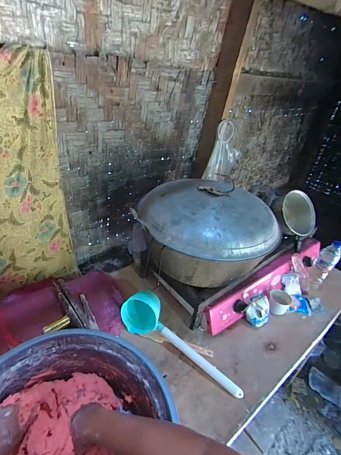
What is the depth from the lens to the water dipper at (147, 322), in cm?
70.4
